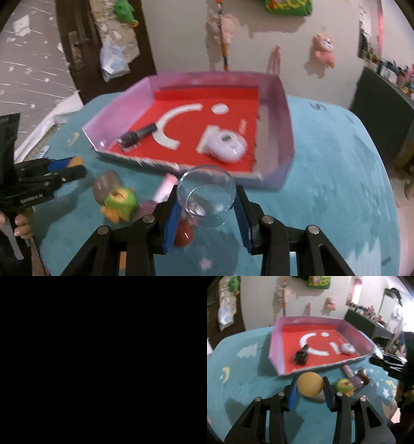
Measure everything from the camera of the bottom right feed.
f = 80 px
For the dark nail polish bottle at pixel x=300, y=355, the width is 33 mm.
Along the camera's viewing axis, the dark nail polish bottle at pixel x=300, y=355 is 196 mm out.
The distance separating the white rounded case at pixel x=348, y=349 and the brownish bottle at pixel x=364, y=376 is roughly 105 mm.
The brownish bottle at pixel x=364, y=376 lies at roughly 178 mm from the camera.
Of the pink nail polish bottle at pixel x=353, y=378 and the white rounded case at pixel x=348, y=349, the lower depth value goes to the pink nail polish bottle.
